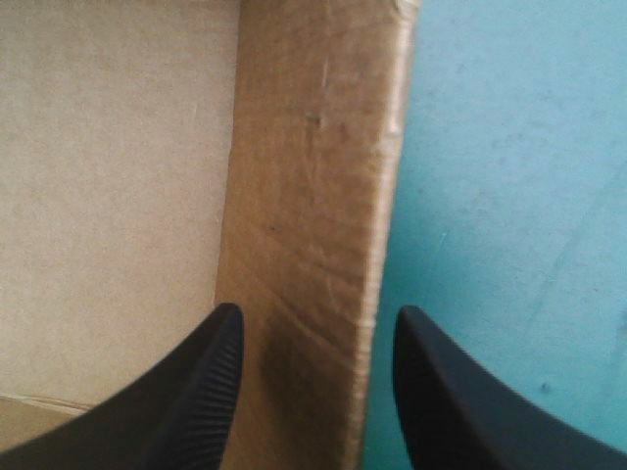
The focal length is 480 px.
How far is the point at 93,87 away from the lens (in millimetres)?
194

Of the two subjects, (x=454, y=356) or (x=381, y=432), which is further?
(x=381, y=432)

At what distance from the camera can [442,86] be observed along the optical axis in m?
0.187

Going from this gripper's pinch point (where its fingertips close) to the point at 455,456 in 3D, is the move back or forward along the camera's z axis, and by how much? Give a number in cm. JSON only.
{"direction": "back", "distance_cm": 4.6}

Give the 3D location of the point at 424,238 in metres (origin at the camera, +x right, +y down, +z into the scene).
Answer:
(0.044, 0.010, 0.191)

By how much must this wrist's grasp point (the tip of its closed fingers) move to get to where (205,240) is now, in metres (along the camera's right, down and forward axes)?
(-0.044, -0.021, 0.072)

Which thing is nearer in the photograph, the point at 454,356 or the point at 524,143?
the point at 454,356

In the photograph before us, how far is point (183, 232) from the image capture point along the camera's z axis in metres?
0.194

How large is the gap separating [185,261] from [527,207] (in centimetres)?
13.4

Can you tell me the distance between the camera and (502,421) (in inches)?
2.84

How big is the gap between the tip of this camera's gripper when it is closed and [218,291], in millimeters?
78

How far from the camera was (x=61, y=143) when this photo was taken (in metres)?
0.197

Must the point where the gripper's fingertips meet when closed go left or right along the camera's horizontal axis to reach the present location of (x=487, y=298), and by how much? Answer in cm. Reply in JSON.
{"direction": "right", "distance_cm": 6.6}

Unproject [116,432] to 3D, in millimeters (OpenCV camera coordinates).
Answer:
(-27, 30, 67)

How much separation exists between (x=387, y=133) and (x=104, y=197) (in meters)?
0.146

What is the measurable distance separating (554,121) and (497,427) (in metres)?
0.143

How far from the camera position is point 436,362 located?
0.090 m

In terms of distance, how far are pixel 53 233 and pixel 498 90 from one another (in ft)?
0.607

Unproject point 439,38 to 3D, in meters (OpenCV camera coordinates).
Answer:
(0.048, -0.066, 0.186)

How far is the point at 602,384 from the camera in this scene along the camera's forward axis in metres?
0.183

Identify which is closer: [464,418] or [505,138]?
[464,418]

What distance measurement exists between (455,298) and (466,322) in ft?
0.034

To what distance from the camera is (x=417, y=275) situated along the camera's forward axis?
0.631 ft

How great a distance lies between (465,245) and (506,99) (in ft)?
0.188

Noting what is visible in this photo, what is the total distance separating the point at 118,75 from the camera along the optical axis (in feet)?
0.633
